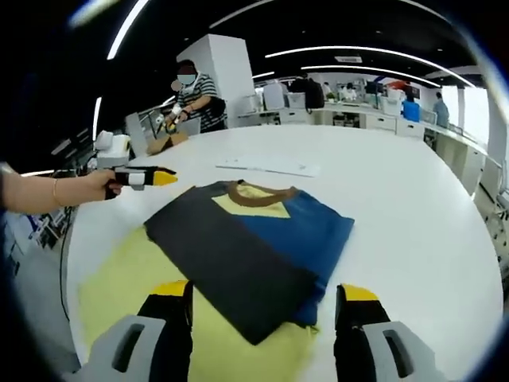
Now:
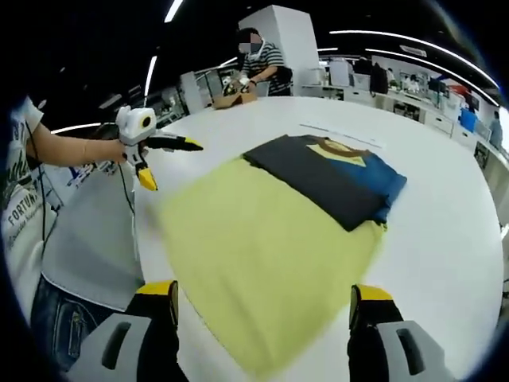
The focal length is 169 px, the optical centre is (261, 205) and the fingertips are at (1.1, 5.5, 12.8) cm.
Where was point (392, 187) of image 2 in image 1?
[329, 249]
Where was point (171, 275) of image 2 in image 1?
out of view
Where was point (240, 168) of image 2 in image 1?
[138, 245]
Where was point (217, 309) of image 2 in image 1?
out of view
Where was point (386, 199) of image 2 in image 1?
[317, 279]
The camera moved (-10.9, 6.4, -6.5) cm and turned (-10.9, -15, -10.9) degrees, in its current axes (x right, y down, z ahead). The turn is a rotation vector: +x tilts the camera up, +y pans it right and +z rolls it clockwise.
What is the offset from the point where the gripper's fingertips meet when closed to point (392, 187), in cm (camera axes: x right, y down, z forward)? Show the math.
Same point in image 1: (329, 249)
Lens distortion: too large to triangulate
Depth by eye ≈ 22.1 cm
Right of the camera ≈ 22.2 cm
Down from the camera ≈ -3.1 cm
From the fingertips = (right, down, depth) − fingertips = (22.2, -3.1, 22.1) − (1.1, 5.5, 12.8) = (21.1, -8.6, 9.3) cm
Is that point where the fingertips would close? no
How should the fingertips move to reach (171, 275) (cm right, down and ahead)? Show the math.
Same point in image 1: out of view, so can't triangulate
Depth by eye ≈ 19.2 cm
Right of the camera ≈ -12.2 cm
Down from the camera ≈ 9.5 cm
From the fingertips = (right, down, depth) − fingertips = (-12.2, 9.5, 19.2) − (1.1, 5.5, 12.8) = (-13.3, 4.0, 6.4) cm
Is that point where the fingertips would close? no
